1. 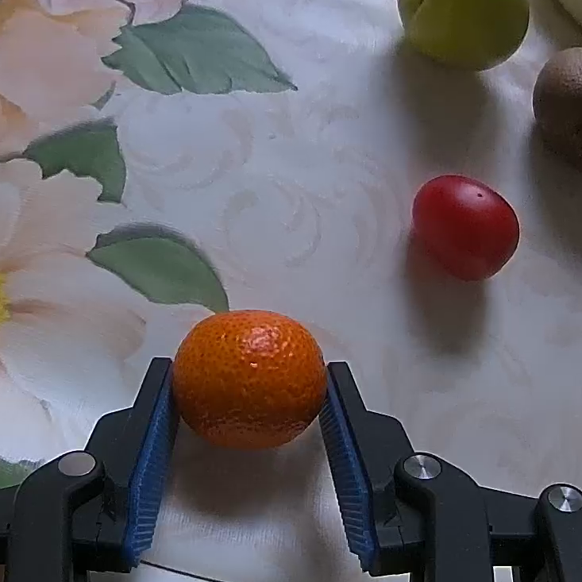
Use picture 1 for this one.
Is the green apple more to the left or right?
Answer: Right.
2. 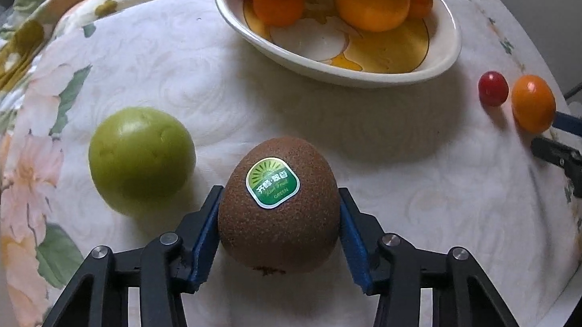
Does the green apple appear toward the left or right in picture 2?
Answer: Left.
